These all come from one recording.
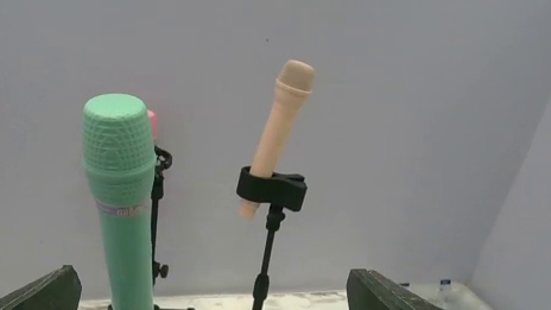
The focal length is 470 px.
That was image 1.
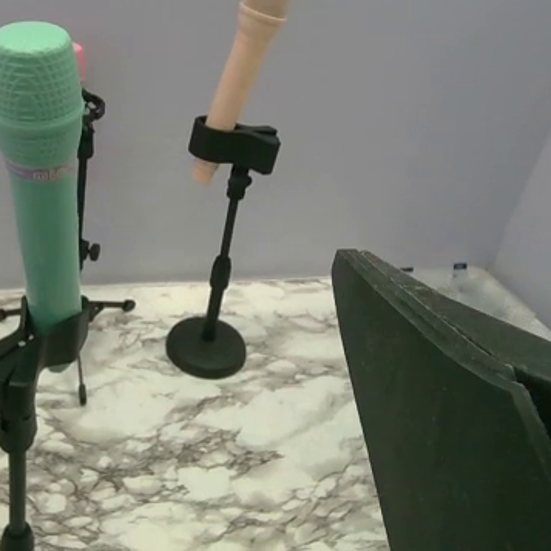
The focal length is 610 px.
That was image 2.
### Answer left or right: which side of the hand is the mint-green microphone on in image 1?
left

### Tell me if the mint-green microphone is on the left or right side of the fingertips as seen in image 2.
left

